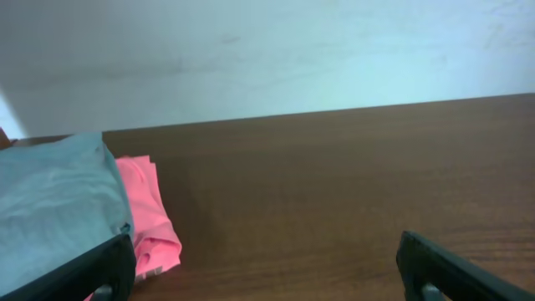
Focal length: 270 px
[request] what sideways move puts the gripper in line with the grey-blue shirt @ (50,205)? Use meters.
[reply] left 0.197
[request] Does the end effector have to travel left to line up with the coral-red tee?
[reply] yes
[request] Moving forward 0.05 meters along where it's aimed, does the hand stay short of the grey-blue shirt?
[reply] yes
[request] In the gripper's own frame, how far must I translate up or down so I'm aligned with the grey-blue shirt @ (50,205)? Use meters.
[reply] down 0.079
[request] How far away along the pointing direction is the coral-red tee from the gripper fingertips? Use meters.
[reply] 0.165
